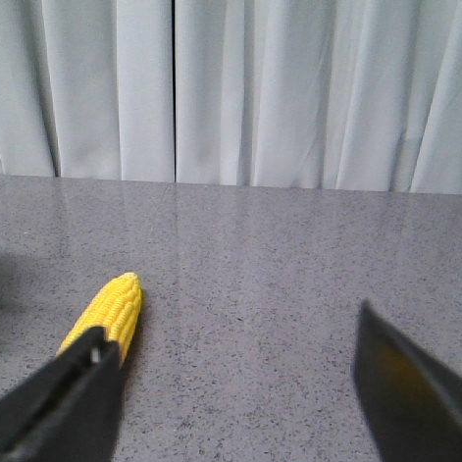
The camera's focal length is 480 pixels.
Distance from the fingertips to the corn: 0.319 meters.
